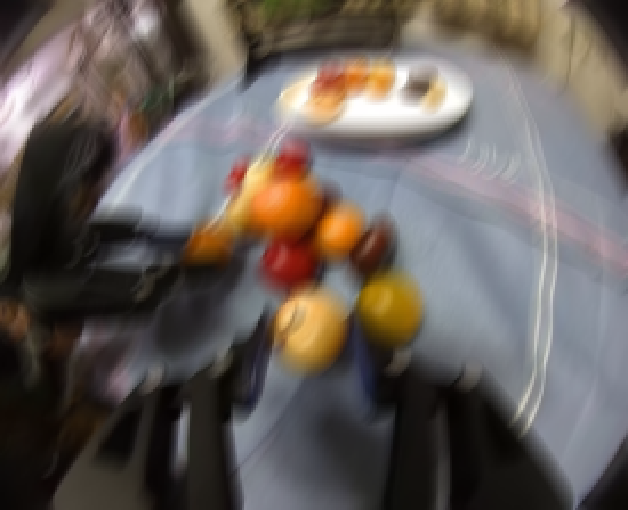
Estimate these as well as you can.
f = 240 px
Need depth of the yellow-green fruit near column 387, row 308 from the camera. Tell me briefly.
Depth: 120mm.
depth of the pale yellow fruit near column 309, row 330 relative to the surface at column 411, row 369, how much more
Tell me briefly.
Estimated 34mm.
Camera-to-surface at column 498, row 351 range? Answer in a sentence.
The camera is 111mm from the surface at column 498, row 351.
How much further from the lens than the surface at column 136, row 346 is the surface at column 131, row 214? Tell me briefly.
122mm farther.
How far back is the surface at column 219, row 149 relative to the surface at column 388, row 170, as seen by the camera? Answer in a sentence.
The surface at column 219, row 149 sits 101mm further back.
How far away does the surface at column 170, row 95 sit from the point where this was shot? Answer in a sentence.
The surface at column 170, row 95 sits about 1254mm away.
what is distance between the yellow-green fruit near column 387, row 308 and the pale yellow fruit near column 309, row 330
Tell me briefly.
Just about 44mm.
